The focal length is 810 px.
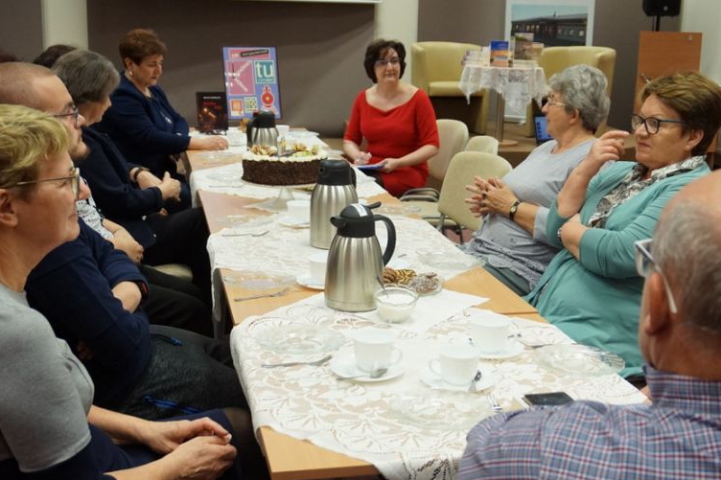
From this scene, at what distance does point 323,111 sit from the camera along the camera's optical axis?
7734mm

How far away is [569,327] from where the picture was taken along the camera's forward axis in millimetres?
2318

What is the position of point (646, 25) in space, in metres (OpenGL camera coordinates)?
(2.91, 2.19, -8.19)

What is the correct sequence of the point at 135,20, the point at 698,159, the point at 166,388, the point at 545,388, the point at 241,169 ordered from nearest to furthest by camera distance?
the point at 545,388, the point at 166,388, the point at 698,159, the point at 241,169, the point at 135,20

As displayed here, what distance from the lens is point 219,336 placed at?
2.72m

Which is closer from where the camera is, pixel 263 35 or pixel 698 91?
pixel 698 91

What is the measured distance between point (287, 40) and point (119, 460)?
6368 mm

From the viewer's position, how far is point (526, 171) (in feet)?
9.80

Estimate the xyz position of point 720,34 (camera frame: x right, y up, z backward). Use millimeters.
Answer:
(3202, 1826, -7131)

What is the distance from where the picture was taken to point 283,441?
4.42 ft

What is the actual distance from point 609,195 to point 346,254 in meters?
1.00

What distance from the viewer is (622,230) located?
224cm

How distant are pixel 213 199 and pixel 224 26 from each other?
4.45 metres

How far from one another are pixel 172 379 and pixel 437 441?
2.70ft

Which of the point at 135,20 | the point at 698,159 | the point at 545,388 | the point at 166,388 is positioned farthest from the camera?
the point at 135,20

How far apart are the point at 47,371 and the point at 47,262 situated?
0.44 m

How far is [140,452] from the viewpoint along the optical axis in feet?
5.41

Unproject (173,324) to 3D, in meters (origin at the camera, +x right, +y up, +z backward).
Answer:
(-0.64, -0.29, -2.80)

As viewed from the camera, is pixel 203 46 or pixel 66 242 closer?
pixel 66 242

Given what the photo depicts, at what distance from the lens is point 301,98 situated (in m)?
7.67

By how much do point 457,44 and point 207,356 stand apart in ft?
19.1

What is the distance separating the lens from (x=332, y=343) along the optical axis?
1.72 metres

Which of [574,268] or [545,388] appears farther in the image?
[574,268]
